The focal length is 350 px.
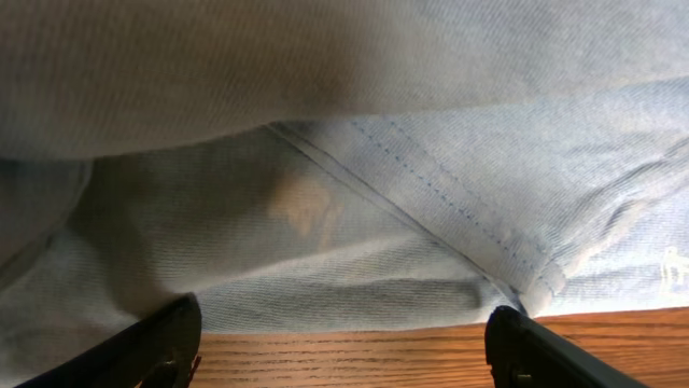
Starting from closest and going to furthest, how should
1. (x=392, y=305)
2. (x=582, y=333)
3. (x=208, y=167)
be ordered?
(x=208, y=167)
(x=392, y=305)
(x=582, y=333)

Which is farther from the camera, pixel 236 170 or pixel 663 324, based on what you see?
pixel 663 324

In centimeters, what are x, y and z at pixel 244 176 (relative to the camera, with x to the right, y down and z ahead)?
(-2.4, -0.4, 8.3)

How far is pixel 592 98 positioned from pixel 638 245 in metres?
0.06

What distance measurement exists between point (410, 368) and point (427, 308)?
0.086 ft

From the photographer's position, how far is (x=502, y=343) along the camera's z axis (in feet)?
0.28

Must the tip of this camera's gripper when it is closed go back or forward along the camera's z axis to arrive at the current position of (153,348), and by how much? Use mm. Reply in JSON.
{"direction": "back", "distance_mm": 22}

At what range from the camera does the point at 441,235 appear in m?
0.10

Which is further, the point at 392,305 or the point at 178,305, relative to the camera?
the point at 392,305

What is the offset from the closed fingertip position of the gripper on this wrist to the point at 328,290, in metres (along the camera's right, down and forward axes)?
(-0.004, -0.006, 0.006)

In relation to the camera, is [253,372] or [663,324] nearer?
[253,372]

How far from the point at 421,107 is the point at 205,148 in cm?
5.0

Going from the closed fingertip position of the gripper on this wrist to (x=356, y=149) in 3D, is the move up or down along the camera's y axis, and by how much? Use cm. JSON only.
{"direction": "up", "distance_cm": 4.5}

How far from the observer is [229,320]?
99 mm

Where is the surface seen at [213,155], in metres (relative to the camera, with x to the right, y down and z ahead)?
(-0.031, -0.009, 0.081)

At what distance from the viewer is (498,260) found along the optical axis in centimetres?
10.6

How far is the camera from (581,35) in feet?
0.27

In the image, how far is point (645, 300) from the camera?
0.12m

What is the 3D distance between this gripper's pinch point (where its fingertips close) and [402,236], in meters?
0.03

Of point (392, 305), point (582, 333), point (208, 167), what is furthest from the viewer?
point (582, 333)

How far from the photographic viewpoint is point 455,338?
0.385 feet

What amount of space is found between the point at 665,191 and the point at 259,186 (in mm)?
121

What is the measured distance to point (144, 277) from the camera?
8.8 cm

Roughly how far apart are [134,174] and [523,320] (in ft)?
0.32

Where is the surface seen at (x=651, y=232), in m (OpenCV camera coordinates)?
(0.099, 0.012, 0.112)

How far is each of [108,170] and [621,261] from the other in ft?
0.50

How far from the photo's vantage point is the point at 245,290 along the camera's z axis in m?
0.10
